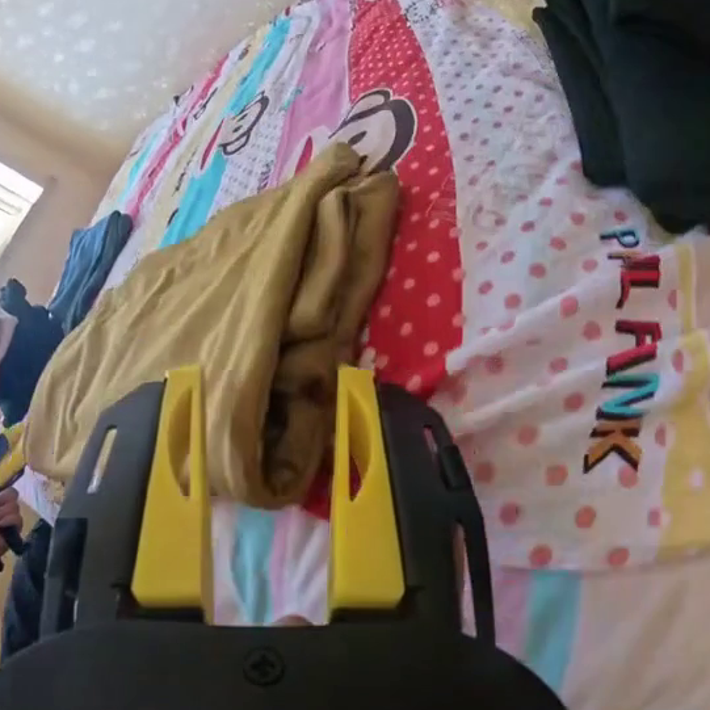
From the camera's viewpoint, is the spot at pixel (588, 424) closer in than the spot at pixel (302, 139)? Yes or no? Yes
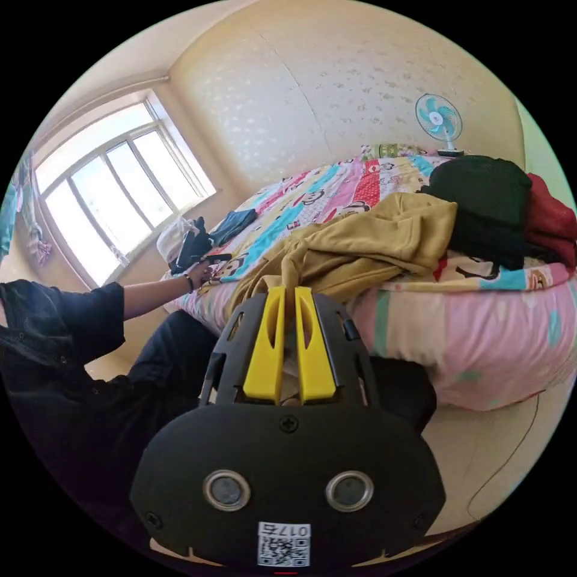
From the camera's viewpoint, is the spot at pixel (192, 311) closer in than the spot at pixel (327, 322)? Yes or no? No
